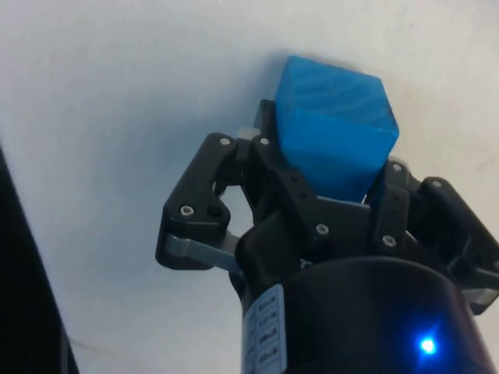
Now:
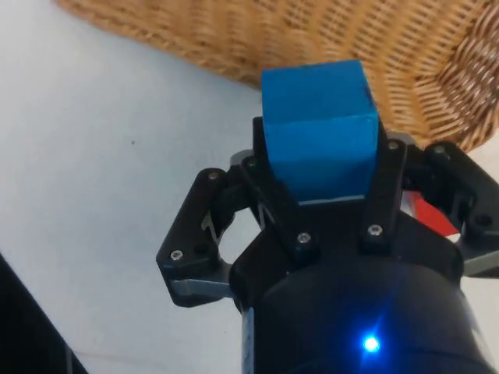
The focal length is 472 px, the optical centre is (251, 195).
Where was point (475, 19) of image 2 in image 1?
out of view
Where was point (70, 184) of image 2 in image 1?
[171, 105]
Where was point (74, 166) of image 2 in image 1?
[190, 78]
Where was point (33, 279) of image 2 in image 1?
[51, 233]
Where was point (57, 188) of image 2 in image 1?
[147, 107]
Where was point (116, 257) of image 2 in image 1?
hidden
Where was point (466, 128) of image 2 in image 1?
out of view
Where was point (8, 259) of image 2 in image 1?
[24, 197]
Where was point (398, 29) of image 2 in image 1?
out of view
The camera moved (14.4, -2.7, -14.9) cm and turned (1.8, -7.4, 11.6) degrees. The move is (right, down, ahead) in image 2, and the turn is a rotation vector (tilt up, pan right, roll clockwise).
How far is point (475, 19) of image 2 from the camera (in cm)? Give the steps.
Match in image 1: out of view, so can't triangulate
Depth ≈ 31.7 cm
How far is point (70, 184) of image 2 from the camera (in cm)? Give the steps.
Match in image 1: (171, 105)
Lens distortion: small
With the camera's turn undone = (171, 105) rotated by (-1.8, 7.4, -11.6) degrees = (218, 133)
Parallax in x = 218 - 70 = 148 px
Pixels from centre = 218 - 251 = -33 px
Depth = (focal length * move right - pixels from centre * move ahead) / parallax = (472 * 14.4 - (-33) * (-14.9)) / 148 = (6796.8 - 491.7) / 148 = 6305.1 / 148 = 42.6 cm
